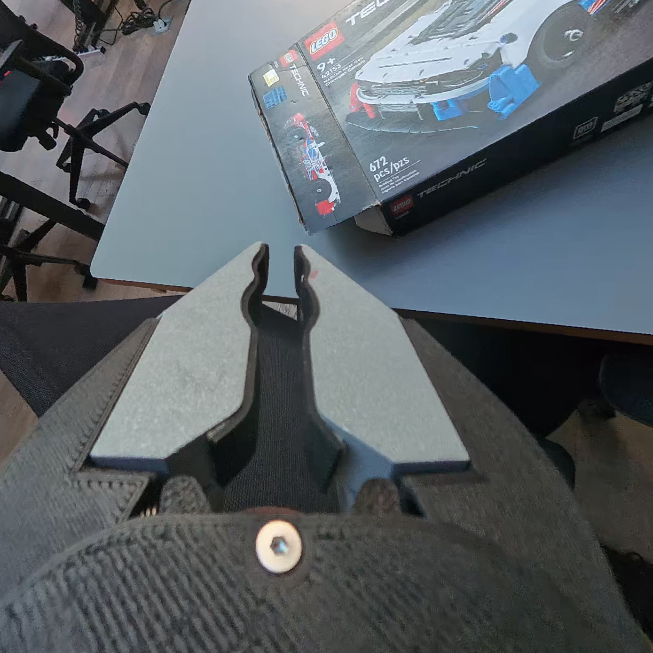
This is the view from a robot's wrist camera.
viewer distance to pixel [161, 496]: 2.4in
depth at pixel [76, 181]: 71.8in
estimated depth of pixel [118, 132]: 77.4in
